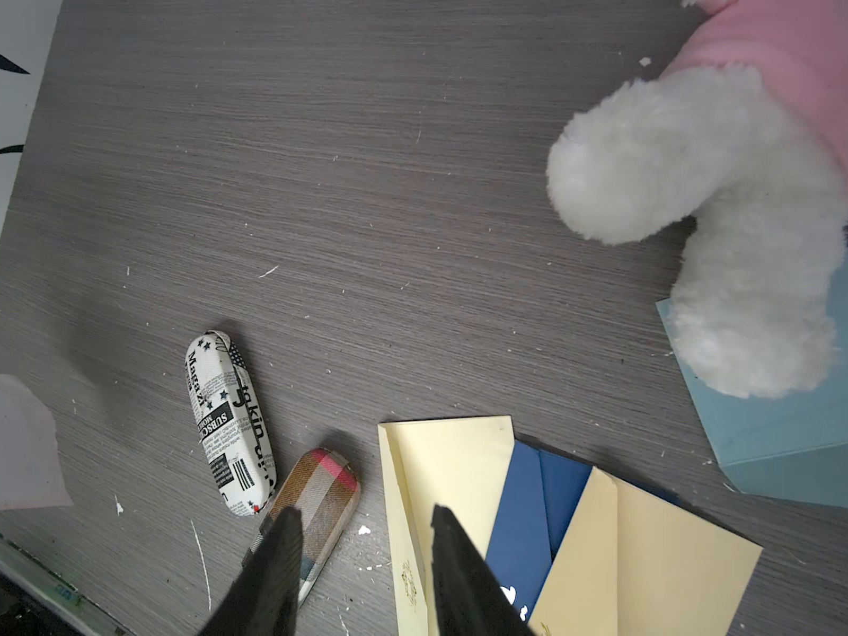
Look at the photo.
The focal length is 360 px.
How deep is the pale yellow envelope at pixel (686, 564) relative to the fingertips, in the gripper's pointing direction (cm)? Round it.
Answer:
Approximately 8 cm.
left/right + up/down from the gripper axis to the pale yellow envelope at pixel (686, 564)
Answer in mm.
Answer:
The gripper should go 209 mm to the right and 154 mm down.
